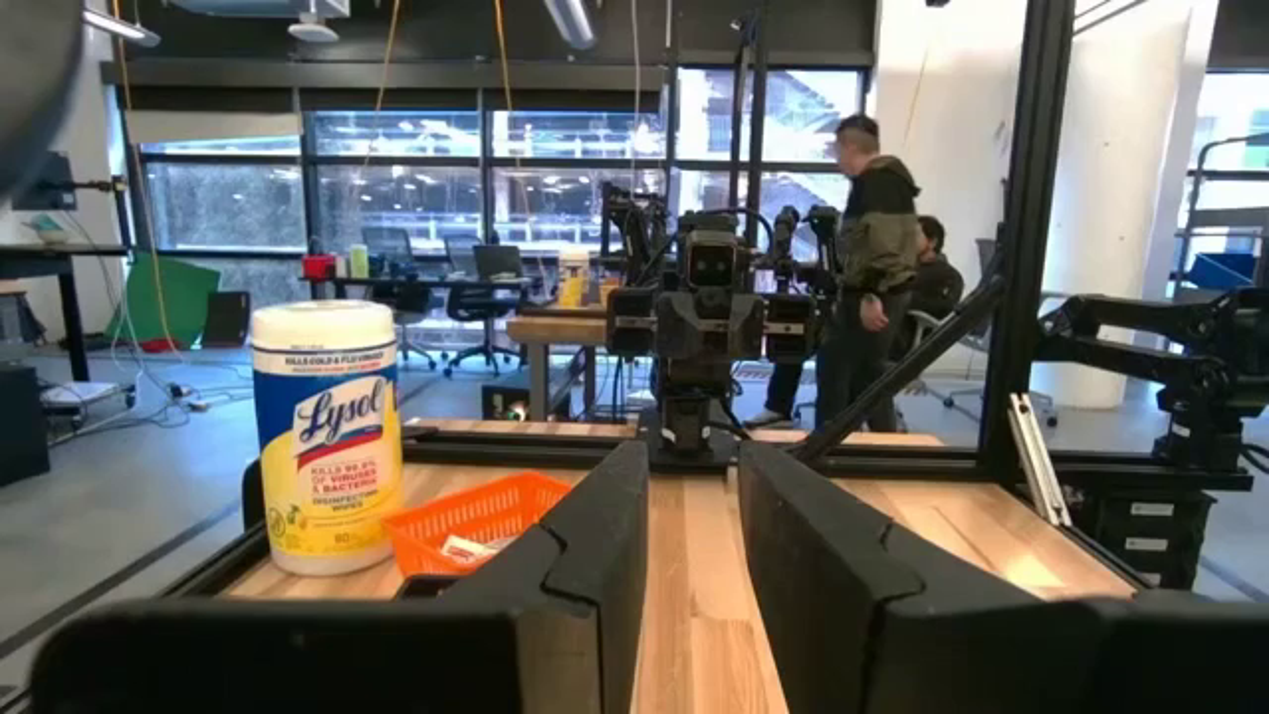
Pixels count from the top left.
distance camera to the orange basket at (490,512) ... 0.575 metres
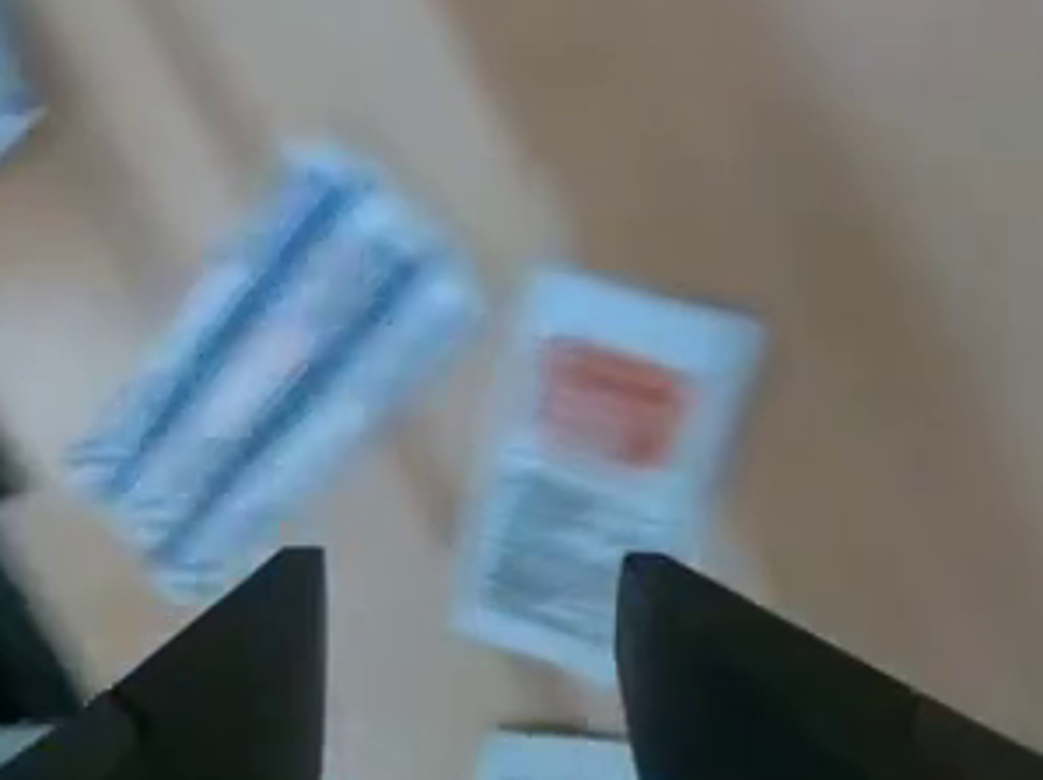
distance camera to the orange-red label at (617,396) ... 0.157 metres
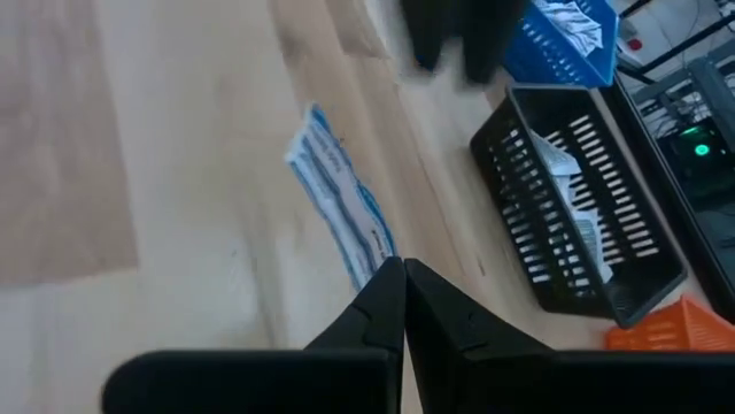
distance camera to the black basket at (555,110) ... 0.287 metres
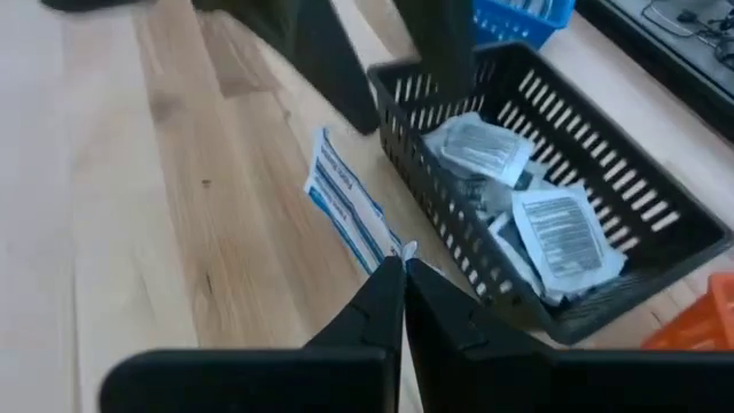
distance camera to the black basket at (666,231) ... 0.181 metres
